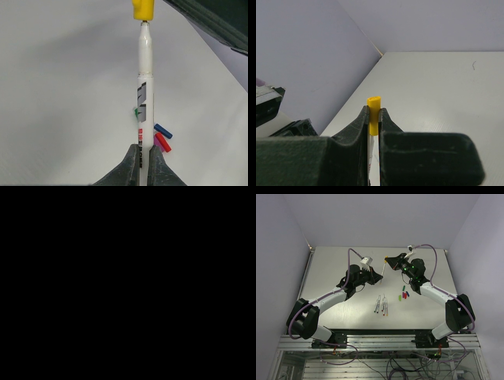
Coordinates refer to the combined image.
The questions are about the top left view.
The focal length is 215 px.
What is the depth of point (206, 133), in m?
0.486
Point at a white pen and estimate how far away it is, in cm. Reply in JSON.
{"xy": [145, 91], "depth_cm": 12.3}
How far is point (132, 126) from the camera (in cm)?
39.3
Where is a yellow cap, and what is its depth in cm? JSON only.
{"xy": [143, 6], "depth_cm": 11.0}
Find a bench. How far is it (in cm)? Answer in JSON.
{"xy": [48, 102], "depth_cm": 33.1}
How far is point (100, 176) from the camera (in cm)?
32.6
